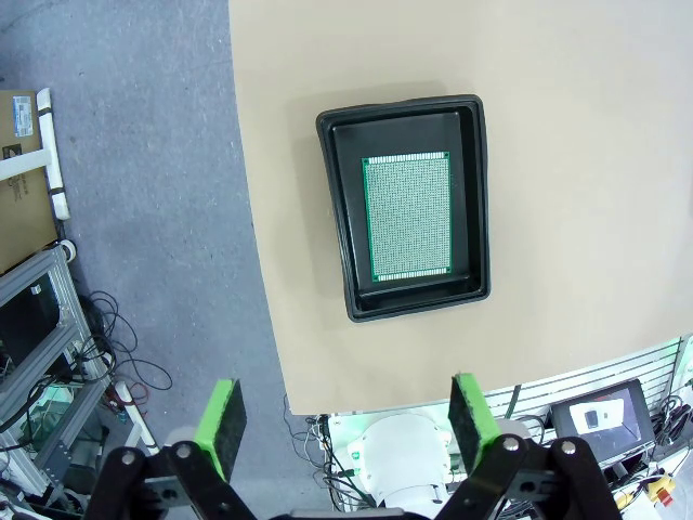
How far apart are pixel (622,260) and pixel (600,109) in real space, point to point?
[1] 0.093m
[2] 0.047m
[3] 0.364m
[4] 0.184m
[4]
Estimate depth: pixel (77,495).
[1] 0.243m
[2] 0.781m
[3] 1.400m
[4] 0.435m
[3]
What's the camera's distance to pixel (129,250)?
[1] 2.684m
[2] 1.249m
[2]
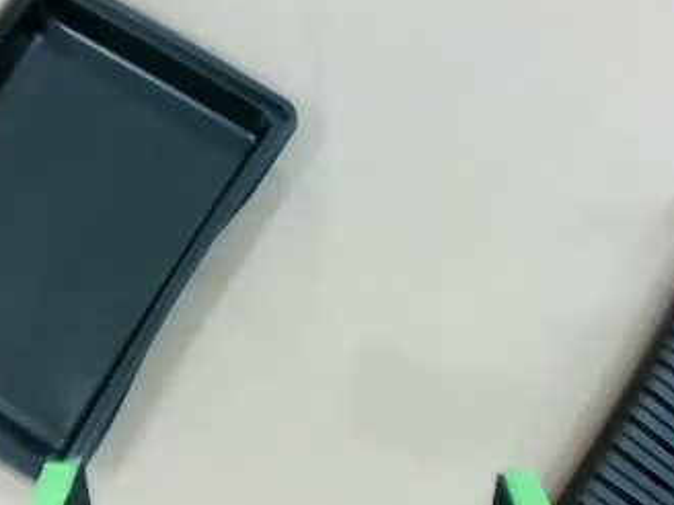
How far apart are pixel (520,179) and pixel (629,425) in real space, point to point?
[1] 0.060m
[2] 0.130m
[2]
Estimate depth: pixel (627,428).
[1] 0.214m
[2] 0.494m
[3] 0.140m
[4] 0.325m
[4]
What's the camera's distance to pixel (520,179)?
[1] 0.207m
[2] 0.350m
[2]
